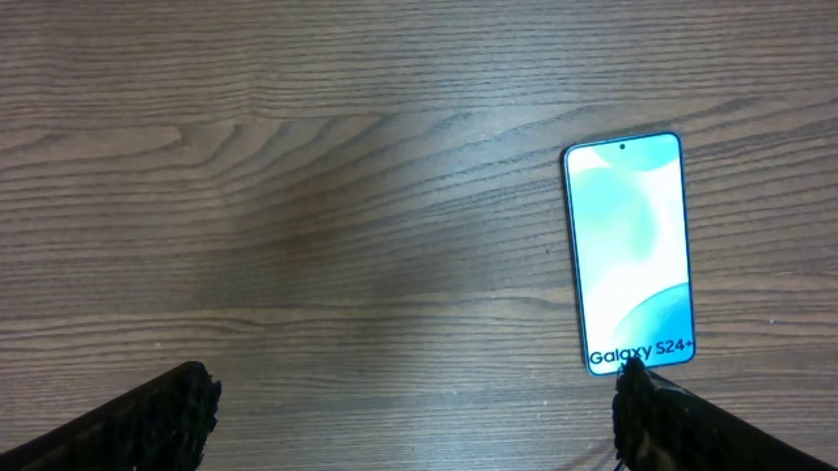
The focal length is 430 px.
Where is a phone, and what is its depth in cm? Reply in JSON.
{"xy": [623, 172], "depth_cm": 27.2}
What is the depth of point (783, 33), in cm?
27.0
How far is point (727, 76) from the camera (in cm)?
27.3
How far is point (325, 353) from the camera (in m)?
0.29
